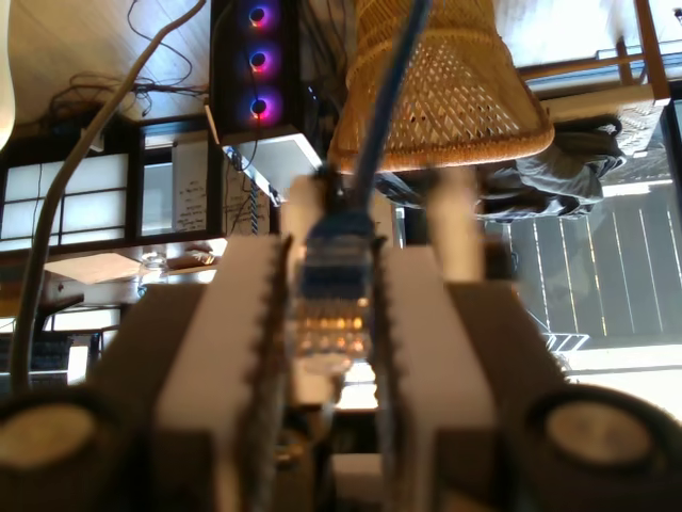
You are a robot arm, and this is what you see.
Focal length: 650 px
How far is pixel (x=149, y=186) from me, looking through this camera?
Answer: 2822 millimetres
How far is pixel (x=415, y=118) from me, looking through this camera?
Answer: 1464 millimetres
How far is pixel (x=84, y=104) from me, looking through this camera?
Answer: 2535 millimetres
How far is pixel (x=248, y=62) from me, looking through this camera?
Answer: 1853 millimetres
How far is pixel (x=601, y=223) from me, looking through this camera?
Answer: 3204 millimetres
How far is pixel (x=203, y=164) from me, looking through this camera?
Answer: 2758 millimetres
